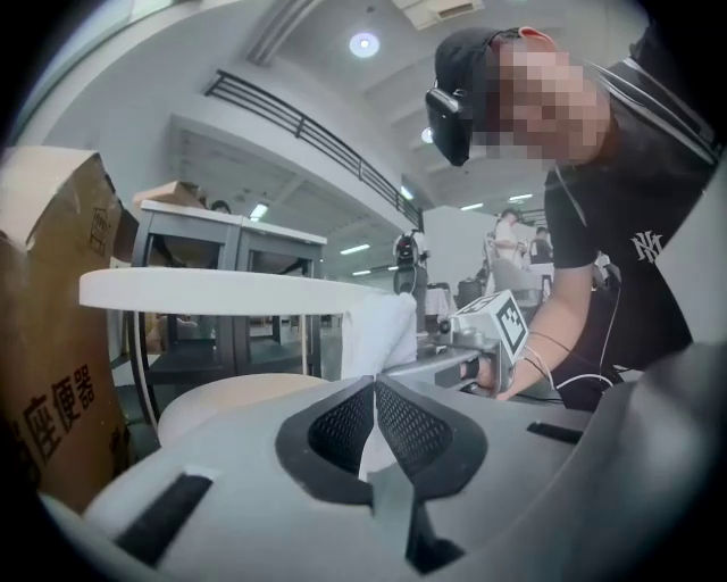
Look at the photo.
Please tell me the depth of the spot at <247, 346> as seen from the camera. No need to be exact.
From the viewpoint of this photo, the spot at <247, 346> is 0.6 m away.
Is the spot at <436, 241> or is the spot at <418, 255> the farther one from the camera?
Of the spot at <436, 241> and the spot at <418, 255>, the camera is farther from the spot at <436, 241>.
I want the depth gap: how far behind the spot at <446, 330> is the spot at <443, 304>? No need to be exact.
Measured from the camera, the spot at <443, 304> sits behind the spot at <446, 330> by 2.1 m.
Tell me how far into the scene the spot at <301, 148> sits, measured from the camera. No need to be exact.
Measured from the camera, the spot at <301, 148> is 2.0 m away.
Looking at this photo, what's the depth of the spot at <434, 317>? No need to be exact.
From where the picture was taken, the spot at <434, 317> is about 2.4 m away.
